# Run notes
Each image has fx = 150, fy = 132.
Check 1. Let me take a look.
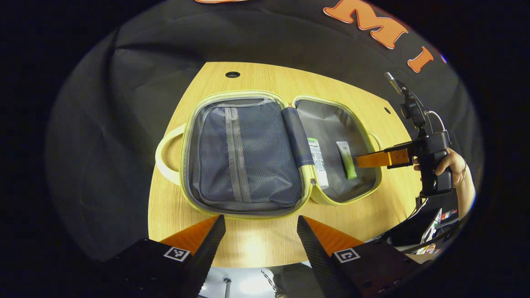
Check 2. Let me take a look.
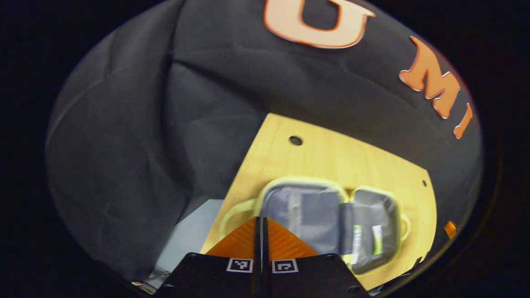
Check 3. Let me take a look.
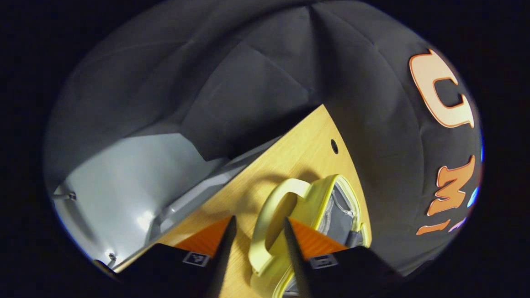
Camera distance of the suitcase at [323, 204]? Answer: The camera is 16.5cm from the suitcase at [323, 204].
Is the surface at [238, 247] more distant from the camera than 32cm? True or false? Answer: False
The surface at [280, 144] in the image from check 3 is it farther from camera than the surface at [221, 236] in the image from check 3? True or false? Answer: True
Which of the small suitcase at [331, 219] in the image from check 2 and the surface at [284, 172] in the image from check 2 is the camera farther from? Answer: The surface at [284, 172] in the image from check 2 is deeper.
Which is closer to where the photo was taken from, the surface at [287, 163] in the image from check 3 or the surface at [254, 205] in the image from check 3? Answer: The surface at [254, 205] in the image from check 3 is closer.
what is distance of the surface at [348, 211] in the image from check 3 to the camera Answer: That's 28.6cm.
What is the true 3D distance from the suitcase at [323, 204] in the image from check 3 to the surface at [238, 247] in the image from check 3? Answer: Around 12.6cm, point to point.
